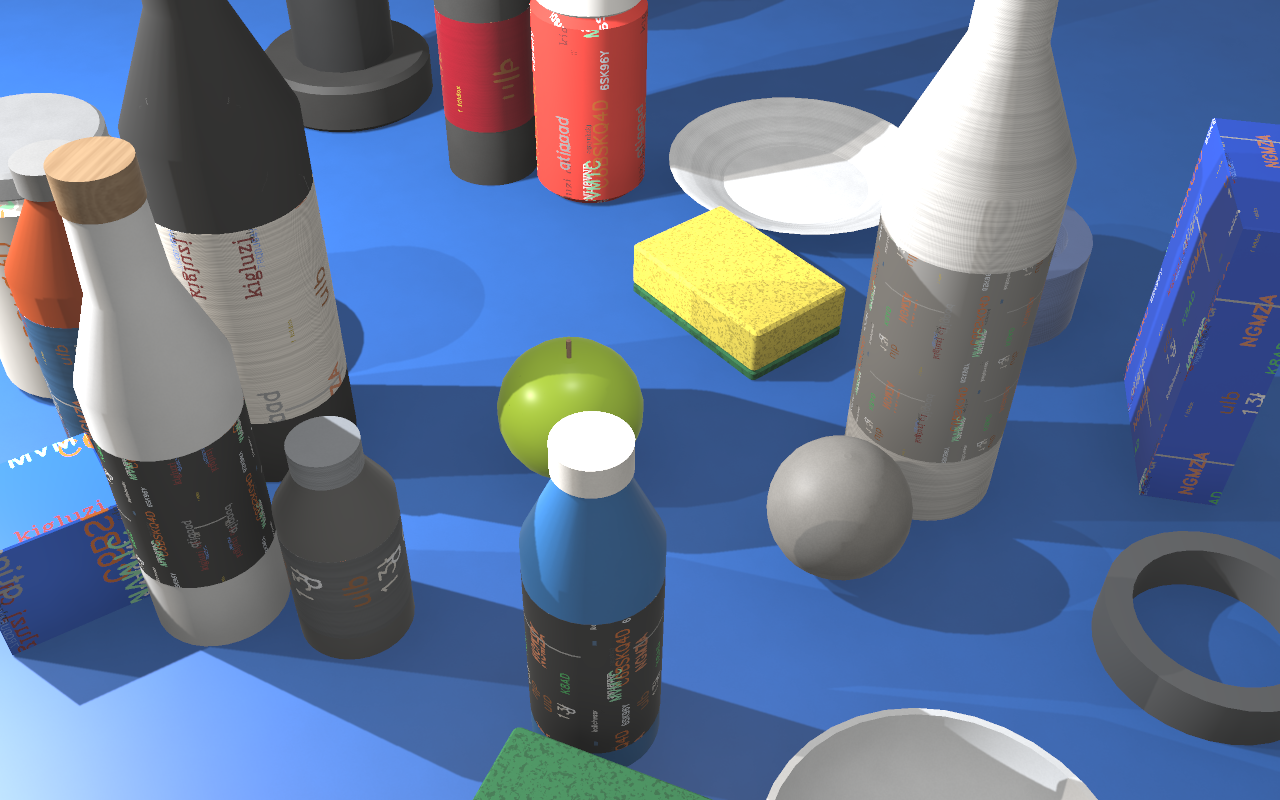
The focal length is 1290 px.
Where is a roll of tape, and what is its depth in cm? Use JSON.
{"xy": [1159, 674], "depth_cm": 54.1}
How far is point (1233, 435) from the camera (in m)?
0.616
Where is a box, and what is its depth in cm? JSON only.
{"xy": [1210, 320], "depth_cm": 57.7}
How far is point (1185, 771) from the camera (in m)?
0.534
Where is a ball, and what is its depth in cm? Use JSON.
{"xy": [839, 508], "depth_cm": 56.4}
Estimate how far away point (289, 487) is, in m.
0.523
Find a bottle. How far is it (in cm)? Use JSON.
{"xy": [342, 542], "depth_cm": 52.1}
